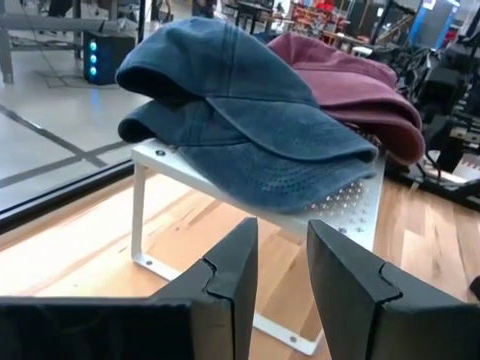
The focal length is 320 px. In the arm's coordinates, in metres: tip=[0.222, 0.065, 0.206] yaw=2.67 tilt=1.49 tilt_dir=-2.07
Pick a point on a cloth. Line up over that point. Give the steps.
Cloth: at (233, 111)
Going straight down, the gripper lands: below the picture
Offset right in the picture ≈ -0.028 m
Offset up in the picture ≈ 0.218 m
Picture right, in the arm's axes = (cos(yaw), sin(yaw)) = (cos(2.67), sin(2.67)) = (-0.891, 0.454)
Picture up, in the arm's axes = (-sin(yaw), cos(yaw)) = (-0.454, -0.891)
Move = offset right * picture right + offset up * picture up = -0.028 * (-0.891, 0.454) + 0.218 * (-0.454, -0.891) = (-0.074, -0.207) m
Goal = tip + move = (0.222, 0.065) + (-0.074, -0.207) = (0.148, -0.142) m
Distance to move = sqrt((-0.074)^2 + (-0.207)^2) = 0.220 m
Lined up before the move (within 0.02 m)? 0.220 >= 0.02, so no
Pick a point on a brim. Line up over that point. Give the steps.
Brim: at (277, 184)
Going straight down, the gripper lands: below the picture
Offset right in the picture ≈ 0.021 m
Offset up in the picture ≈ 0.151 m
Picture right, in the arm's axes = (cos(yaw), sin(yaw)) = (cos(2.67), sin(2.67)) = (-0.891, 0.454)
Picture up, in the arm's axes = (-sin(yaw), cos(yaw)) = (-0.454, -0.891)
Move = offset right * picture right + offset up * picture up = 0.021 * (-0.891, 0.454) + 0.151 * (-0.454, -0.891) = (-0.087, -0.125) m
Goal = tip + move = (0.222, 0.065) + (-0.087, -0.125) = (0.135, -0.060) m
Distance to move = sqrt((-0.087)^2 + (-0.125)^2) = 0.152 m
Lined up before the move (within 0.02 m)? 0.152 >= 0.02, so no
